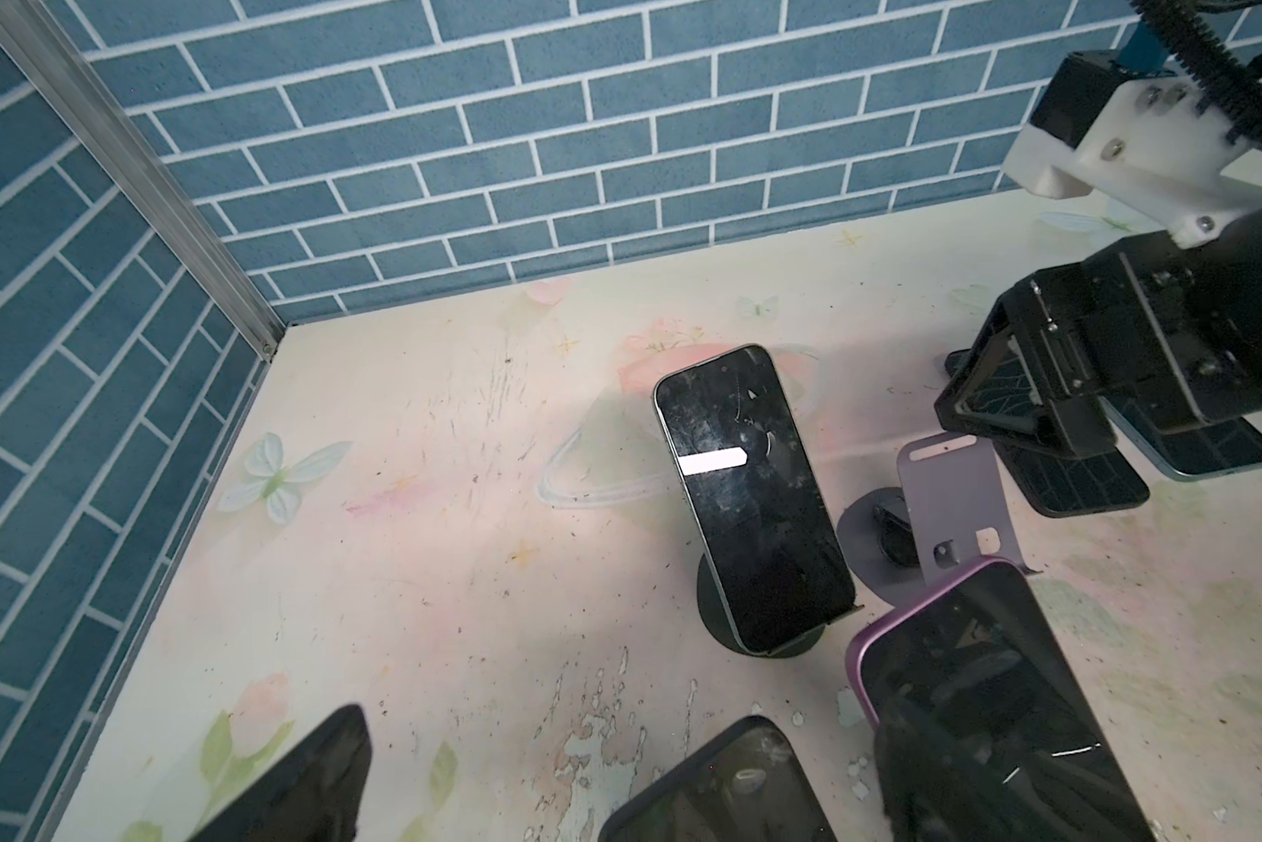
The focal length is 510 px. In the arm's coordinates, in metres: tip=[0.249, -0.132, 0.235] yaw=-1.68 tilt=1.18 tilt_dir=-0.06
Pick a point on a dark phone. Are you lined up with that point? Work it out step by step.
Dark phone: pixel (722, 791)
Spot straight below the gripper: (642, 801)
Error right in the picture ~ 0.026 m
Error up in the picture ~ 0.003 m
Picture right, in the arm's axes = (cos(yaw), sin(yaw)) = (cos(-1.68), sin(-1.68)) = (-0.109, -0.994)
Picture up, in the arm's axes = (-sin(yaw), cos(yaw)) = (0.994, -0.109)
Move = error right * picture right + error up * picture up = 0.026 * (-0.109, -0.994) + 0.003 * (0.994, -0.109) = (0.000, -0.026) m
New position = tip + move = (0.249, -0.132) + (0.000, -0.026) = (0.249, -0.158) m
Length of the move = sqrt(0.000**2 + (-0.026)**2) = 0.026 m
Lined up (within 0.02 m)? 0.026 >= 0.02, so no
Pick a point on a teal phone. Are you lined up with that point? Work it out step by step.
Teal phone: pixel (752, 497)
Spot straight below the gripper: (642, 801)
Error right in the picture ~ 0.062 m
Error up in the picture ~ 0.131 m
Picture right, in the arm's axes = (cos(yaw), sin(yaw)) = (cos(-1.68), sin(-1.68)) = (-0.109, -0.994)
Picture up, in the arm's axes = (-sin(yaw), cos(yaw)) = (0.994, -0.109)
Move = error right * picture right + error up * picture up = 0.062 * (-0.109, -0.994) + 0.131 * (0.994, -0.109) = (0.123, -0.076) m
New position = tip + move = (0.249, -0.132) + (0.123, -0.076) = (0.372, -0.208) m
Length of the move = sqrt(0.123**2 + (-0.076)**2) = 0.145 m
Lined up (within 0.02 m)? 0.145 >= 0.02, so no
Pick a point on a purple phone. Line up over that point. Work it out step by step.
Purple phone: pixel (967, 671)
Spot straight below the gripper: (642, 801)
Error right in the picture ~ 0.112 m
Error up in the picture ~ 0.032 m
Picture right, in the arm's axes = (cos(yaw), sin(yaw)) = (cos(-1.68), sin(-1.68)) = (-0.109, -0.994)
Picture up, in the arm's axes = (-sin(yaw), cos(yaw)) = (0.994, -0.109)
Move = error right * picture right + error up * picture up = 0.112 * (-0.109, -0.994) + 0.032 * (0.994, -0.109) = (0.020, -0.115) m
New position = tip + move = (0.249, -0.132) + (0.020, -0.115) = (0.269, -0.247) m
Length of the move = sqrt(0.020**2 + (-0.115)**2) = 0.117 m
Lined up before moving (within 0.02 m)? 0.117 >= 0.02, so no
